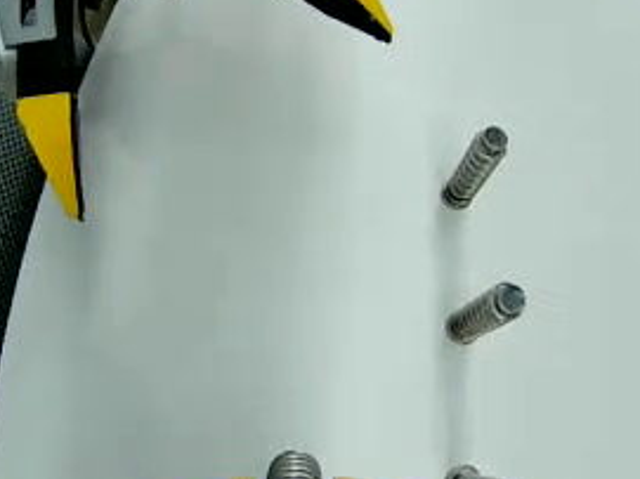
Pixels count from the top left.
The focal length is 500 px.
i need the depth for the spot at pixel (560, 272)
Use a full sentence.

The spot at pixel (560, 272) lies at roughly 9.6 inches from the camera.

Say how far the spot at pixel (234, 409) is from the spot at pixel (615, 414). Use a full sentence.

Going straight from the spot at pixel (234, 409) to the spot at pixel (615, 414) covers 7.7 inches.

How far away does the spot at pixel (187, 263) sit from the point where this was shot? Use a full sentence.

The spot at pixel (187, 263) has a depth from the camera of 9.2 inches.

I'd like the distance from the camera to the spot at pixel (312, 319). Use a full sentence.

Along the camera's viewing axis, the spot at pixel (312, 319) is 9.0 inches out.

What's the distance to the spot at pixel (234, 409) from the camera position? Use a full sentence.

The spot at pixel (234, 409) appears at a camera distance of 8.3 inches.

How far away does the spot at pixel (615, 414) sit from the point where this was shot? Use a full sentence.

From the viewpoint of this photo, the spot at pixel (615, 414) is 8.6 inches away.

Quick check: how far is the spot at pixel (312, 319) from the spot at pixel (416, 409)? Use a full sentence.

The spot at pixel (312, 319) and the spot at pixel (416, 409) sit about 2.5 inches from each other.

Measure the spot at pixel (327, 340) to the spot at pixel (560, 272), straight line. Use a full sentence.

The 3D distance between the spot at pixel (327, 340) and the spot at pixel (560, 272) comes to 5.1 inches.

